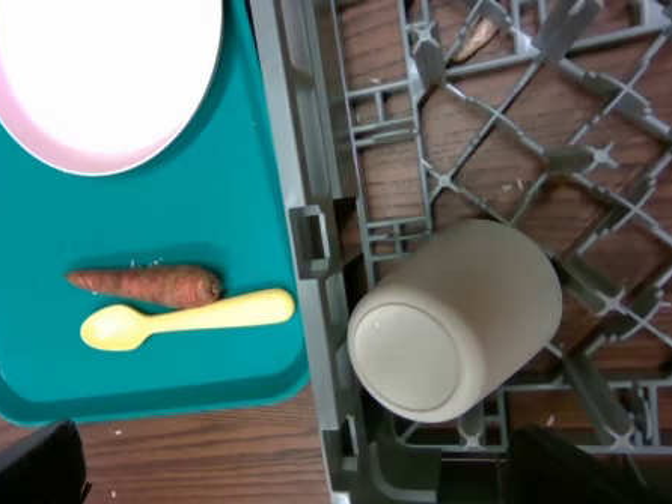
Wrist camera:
Query: Is nudging the white cup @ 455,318 to the left in the camera frame the way to close the gap between it and the gripper?
Options: no | yes
Result: yes
Query: Which way, left or right, should the robot turn its wrist to bring the white-pinkish plate @ 94,68 to the middle of the picture?
Options: right | left
Result: left
